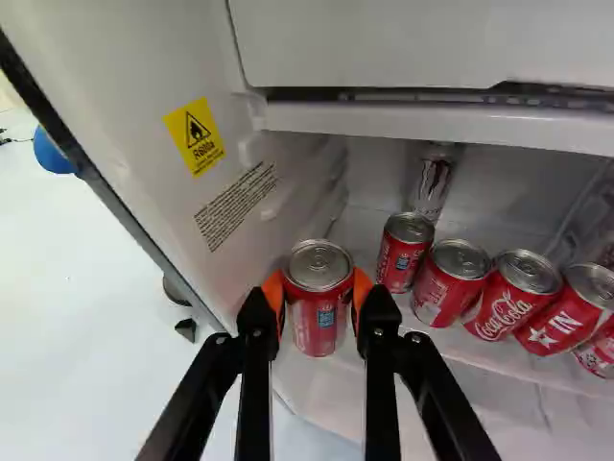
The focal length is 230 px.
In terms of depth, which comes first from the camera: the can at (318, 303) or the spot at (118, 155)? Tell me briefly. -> The spot at (118, 155).
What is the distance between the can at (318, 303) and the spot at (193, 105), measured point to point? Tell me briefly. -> Roughly 12.8 cm.
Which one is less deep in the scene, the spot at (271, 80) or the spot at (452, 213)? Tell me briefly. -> Closer: the spot at (271, 80)
